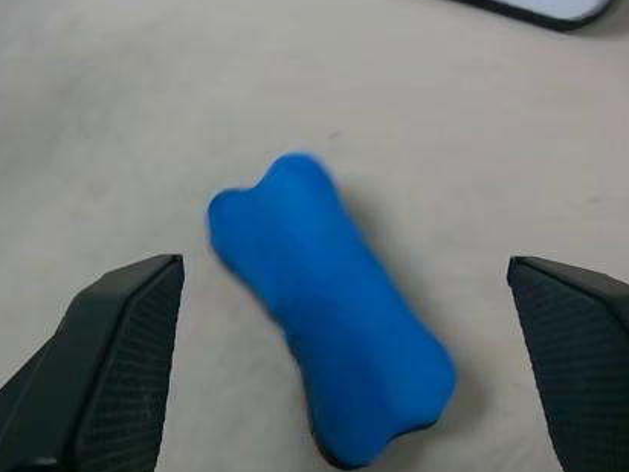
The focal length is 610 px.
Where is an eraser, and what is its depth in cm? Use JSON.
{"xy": [332, 309], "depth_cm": 14.2}
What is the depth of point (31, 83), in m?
0.18
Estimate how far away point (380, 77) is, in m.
0.19
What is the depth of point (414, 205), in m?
0.17
